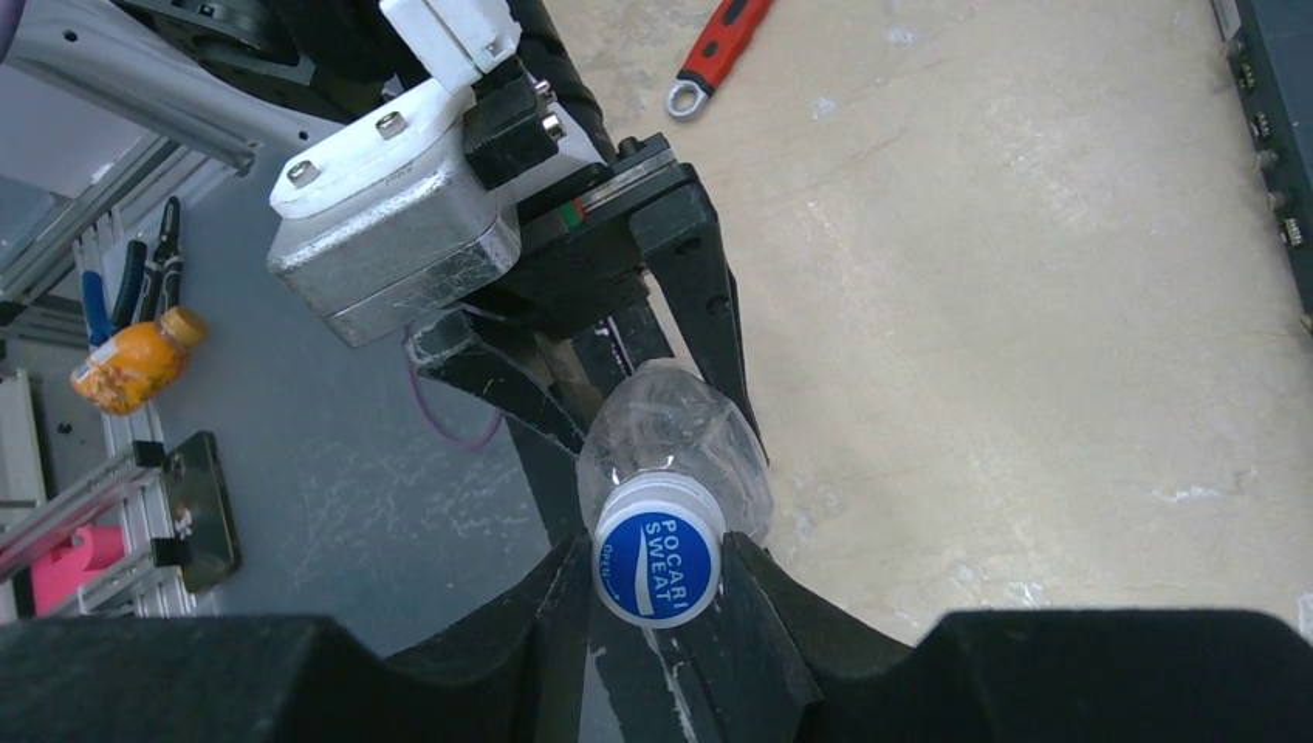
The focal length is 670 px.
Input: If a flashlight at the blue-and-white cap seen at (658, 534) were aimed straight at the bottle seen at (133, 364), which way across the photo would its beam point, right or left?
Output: Left
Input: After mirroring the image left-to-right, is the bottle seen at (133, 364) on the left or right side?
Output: Right
